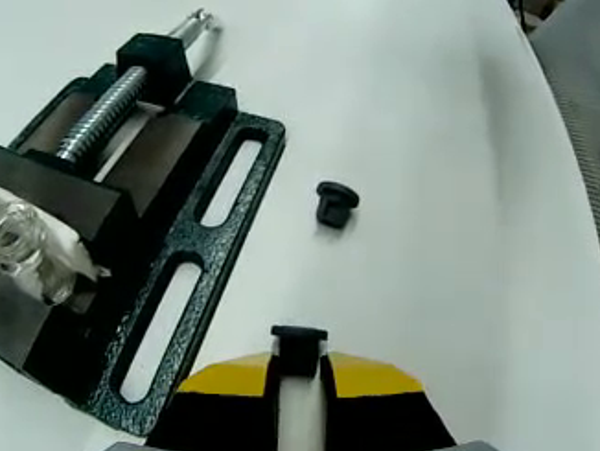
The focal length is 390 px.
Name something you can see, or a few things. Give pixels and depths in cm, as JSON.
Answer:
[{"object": "stopper", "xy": [297, 348], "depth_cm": 12.7}, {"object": "open vials", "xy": [2, 223], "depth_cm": 8.7}, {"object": "vise", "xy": [151, 159], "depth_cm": 14.0}]

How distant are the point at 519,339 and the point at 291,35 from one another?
0.776 ft

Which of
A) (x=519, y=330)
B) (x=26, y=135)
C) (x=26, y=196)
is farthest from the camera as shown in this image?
(x=26, y=135)

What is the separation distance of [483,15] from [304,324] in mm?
380

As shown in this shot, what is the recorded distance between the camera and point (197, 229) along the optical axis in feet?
0.479

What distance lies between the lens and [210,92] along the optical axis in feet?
0.564

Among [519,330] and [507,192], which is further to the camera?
[507,192]

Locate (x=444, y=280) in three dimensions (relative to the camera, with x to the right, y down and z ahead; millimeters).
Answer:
(60, 24, 153)

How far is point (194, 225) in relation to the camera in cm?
14.6

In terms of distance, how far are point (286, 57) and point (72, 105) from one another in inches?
5.44

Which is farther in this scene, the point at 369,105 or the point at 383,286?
the point at 369,105

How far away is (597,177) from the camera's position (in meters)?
0.214

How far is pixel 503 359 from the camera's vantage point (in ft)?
0.439

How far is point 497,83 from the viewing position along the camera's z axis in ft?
0.829

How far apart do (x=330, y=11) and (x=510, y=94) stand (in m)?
0.159

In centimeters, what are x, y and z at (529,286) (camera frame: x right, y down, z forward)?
(10.4, 3.0, 15.4)

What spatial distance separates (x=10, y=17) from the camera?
0.258m

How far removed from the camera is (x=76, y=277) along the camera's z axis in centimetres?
10.4
